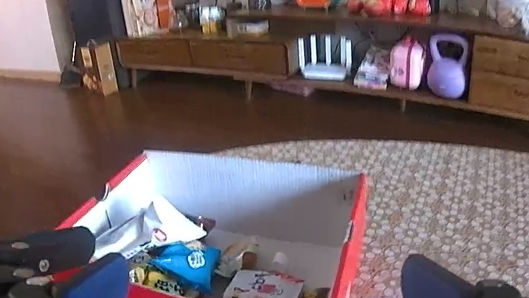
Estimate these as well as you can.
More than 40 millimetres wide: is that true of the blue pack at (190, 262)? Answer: Yes.
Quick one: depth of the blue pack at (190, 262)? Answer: Roughly 395 millimetres.
